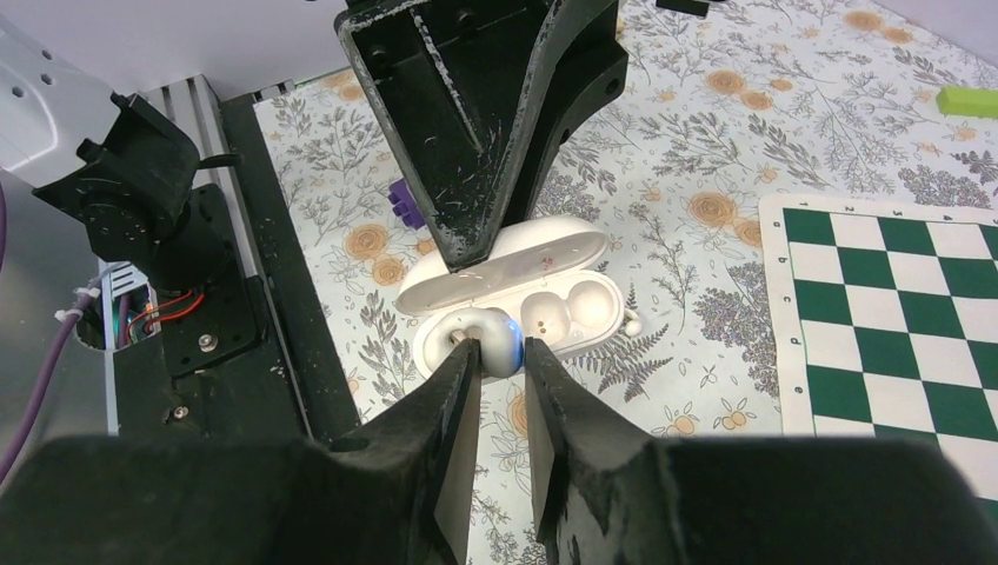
Assuming the fingertips can cover 1 centimetre in a straight line, is the white charging case at 531,281 close enough for them to reach? No.
Is the offset between the earbud at 468,323 and the gripper's pointing line at most 3 centimetres? Yes.
